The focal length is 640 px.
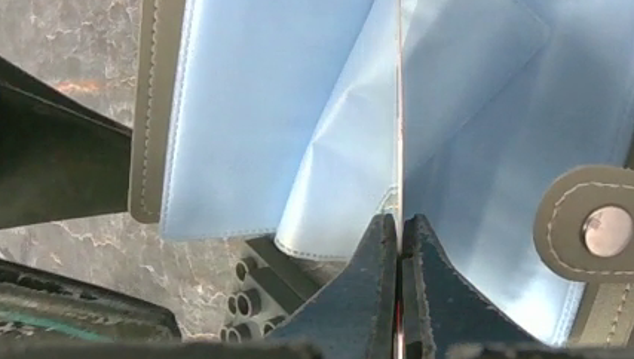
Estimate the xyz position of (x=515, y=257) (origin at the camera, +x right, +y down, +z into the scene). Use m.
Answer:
(0.053, 0.021, 0.166)

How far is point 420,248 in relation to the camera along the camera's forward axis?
4.62 inches

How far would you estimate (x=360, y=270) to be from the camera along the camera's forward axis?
0.108m

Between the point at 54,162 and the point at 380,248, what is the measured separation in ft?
0.420

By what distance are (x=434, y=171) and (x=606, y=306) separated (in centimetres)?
5.8

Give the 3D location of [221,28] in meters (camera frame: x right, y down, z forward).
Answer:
(-0.022, -0.036, 0.155)

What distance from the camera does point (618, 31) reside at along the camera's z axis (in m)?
0.137

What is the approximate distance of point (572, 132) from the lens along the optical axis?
0.489 feet

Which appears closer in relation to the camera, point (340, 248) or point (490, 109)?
point (490, 109)

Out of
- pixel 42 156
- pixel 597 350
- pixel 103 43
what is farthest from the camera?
pixel 103 43

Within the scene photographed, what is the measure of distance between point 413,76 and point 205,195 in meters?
0.067

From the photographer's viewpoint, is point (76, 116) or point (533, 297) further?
point (76, 116)

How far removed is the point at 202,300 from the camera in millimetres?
295

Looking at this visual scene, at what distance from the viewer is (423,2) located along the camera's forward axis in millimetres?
153

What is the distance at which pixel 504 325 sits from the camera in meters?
0.083

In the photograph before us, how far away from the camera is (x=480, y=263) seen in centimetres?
17.4

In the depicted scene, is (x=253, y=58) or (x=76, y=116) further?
(x=76, y=116)

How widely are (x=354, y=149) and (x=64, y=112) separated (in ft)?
0.284

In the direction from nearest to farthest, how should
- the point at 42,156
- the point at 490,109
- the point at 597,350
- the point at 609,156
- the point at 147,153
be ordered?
the point at 597,350 → the point at 609,156 → the point at 490,109 → the point at 147,153 → the point at 42,156

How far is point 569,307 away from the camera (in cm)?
15.6

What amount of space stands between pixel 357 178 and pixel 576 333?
2.76 inches

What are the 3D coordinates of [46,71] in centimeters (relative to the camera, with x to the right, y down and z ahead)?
(-15.3, -6.2, 39.1)

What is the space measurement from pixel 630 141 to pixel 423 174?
5.8cm
